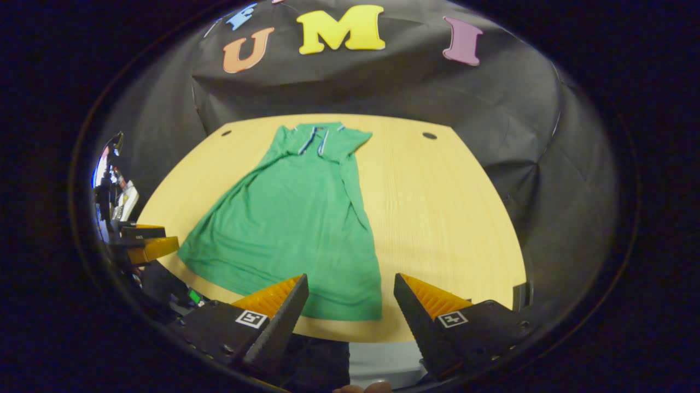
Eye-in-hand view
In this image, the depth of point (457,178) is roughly 37.4 cm.
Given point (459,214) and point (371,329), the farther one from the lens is point (459,214).
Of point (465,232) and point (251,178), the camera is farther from point (251,178).
